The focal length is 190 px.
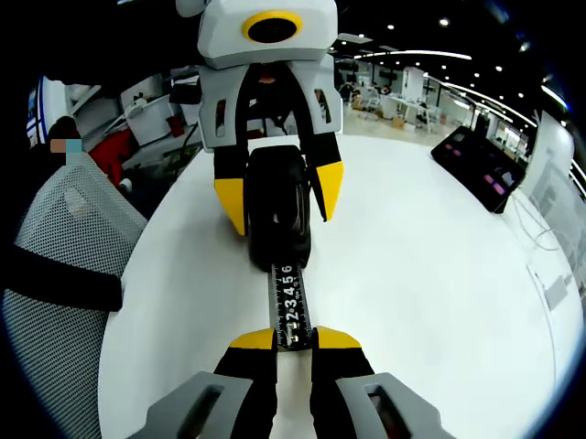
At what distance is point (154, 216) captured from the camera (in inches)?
9.45

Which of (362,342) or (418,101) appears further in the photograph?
(418,101)

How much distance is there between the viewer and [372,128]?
2699mm

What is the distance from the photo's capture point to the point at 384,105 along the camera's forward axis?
3068mm

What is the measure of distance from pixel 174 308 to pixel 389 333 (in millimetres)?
180

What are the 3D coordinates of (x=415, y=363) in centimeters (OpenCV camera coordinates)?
(8.9, 9.6, 9.8)

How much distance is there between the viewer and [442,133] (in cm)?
294.7

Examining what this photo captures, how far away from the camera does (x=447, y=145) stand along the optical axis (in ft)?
1.07

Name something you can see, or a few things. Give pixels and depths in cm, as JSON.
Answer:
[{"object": "blade", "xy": [288, 303], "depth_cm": 13.0}, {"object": "tape measure case", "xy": [279, 206], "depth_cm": 13.6}]

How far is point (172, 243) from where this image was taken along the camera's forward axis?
198mm

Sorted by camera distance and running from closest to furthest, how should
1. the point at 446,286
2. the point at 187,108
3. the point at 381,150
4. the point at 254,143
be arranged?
1. the point at 446,286
2. the point at 381,150
3. the point at 254,143
4. the point at 187,108

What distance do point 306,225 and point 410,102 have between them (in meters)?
4.58

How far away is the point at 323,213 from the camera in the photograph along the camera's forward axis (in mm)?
153

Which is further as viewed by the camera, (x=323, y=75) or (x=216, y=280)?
(x=216, y=280)

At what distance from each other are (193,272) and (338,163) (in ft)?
0.53

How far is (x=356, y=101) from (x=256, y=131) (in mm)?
4123

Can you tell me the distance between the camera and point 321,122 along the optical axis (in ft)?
0.38

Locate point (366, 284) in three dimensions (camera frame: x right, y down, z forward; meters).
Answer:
(0.060, 0.043, 0.151)
